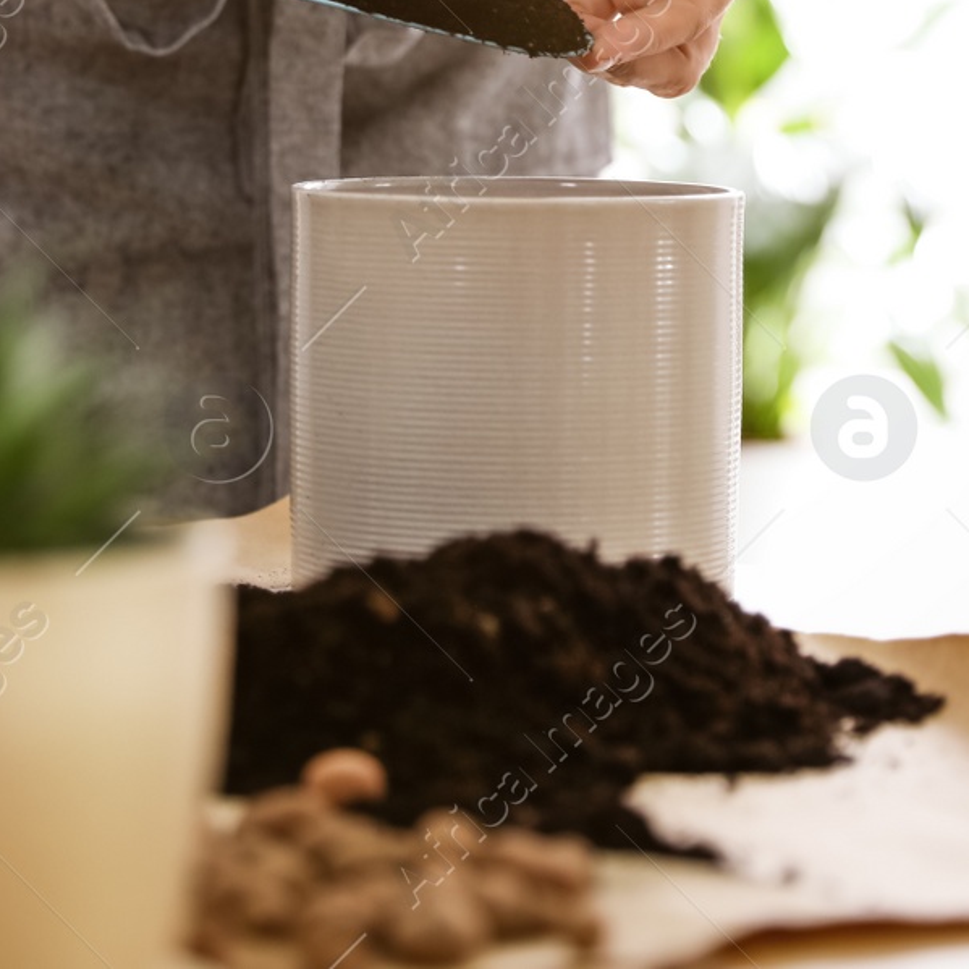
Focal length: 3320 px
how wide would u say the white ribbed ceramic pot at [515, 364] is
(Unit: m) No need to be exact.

0.14

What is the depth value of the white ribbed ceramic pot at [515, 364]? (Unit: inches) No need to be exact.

40

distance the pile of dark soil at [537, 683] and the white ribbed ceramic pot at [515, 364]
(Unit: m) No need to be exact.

0.14

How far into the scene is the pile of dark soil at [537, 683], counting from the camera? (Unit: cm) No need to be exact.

91

